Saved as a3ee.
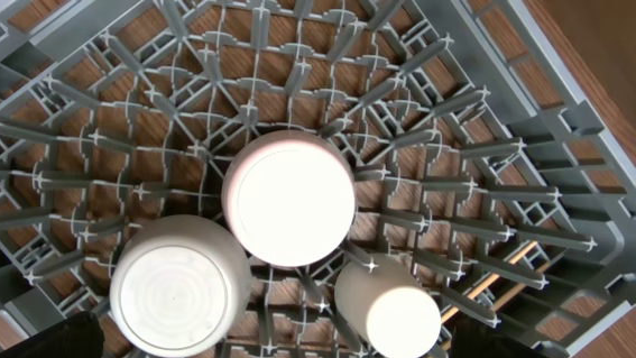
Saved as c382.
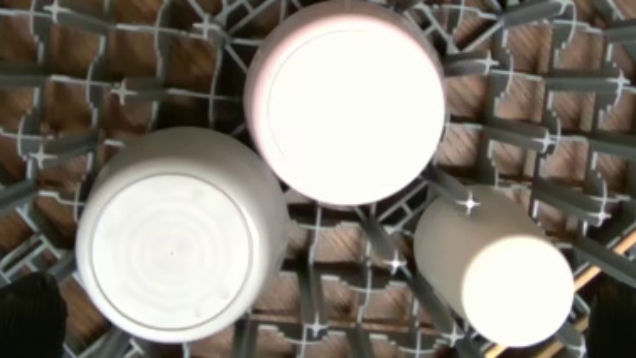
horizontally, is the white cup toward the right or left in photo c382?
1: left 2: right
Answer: 2: right
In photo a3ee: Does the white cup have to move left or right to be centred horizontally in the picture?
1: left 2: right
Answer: 2: right
